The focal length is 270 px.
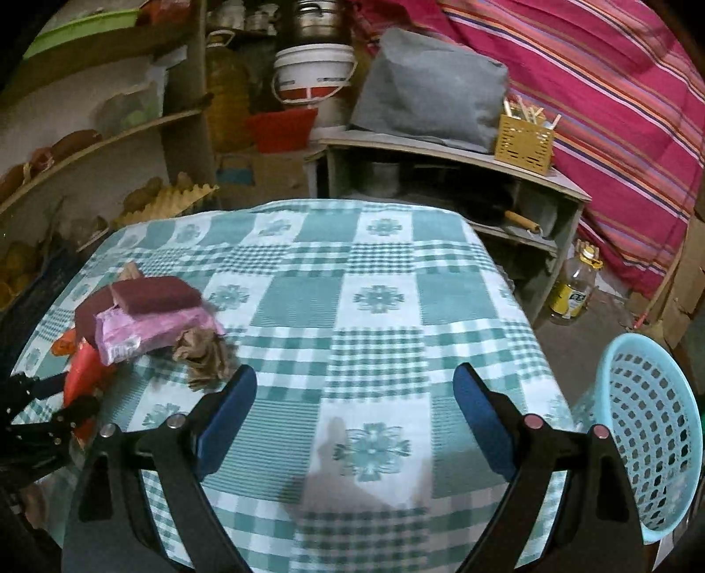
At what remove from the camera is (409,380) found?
19.6cm

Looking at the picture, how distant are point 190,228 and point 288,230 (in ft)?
0.599

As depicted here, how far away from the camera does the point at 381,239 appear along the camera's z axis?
1.179 feet

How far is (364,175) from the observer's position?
2.649 ft

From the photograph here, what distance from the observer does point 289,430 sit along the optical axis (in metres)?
0.164

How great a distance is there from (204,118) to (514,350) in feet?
2.925

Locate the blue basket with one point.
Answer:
[652, 441]

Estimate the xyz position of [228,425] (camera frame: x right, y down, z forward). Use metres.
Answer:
(-0.044, 0.048, 0.079)

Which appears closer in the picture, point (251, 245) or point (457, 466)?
point (457, 466)

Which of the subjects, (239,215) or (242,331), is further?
(239,215)

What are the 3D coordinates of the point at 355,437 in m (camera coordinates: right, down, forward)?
(0.001, 0.098, 0.161)

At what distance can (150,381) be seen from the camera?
183 mm

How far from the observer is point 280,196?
691 mm

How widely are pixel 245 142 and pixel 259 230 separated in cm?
67.0

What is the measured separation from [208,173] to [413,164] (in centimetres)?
64.8

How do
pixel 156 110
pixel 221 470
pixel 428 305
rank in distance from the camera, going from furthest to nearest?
pixel 156 110, pixel 428 305, pixel 221 470

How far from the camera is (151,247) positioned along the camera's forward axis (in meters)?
0.354

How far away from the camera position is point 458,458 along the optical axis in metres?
0.144
